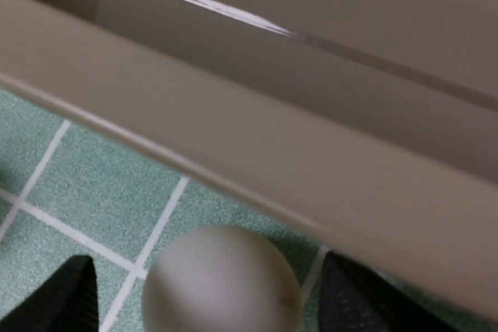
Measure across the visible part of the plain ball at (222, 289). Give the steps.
Real span ≈ 3.9 cm
Opposite edges: (143, 289), (298, 289)
Apparent span = 298 - 143 = 155 px
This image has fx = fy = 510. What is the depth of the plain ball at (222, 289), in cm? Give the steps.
Depth = focal length × real span / apparent span = 510 × 3.9 / 155 = 12.8 cm
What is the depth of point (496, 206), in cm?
6.1
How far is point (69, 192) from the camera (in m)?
0.17
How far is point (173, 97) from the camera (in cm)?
7.4
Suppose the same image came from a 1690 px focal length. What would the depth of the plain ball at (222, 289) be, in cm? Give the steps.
Depth = focal length × real span / apparent span = 1690 × 3.9 / 155 = 42.5 cm
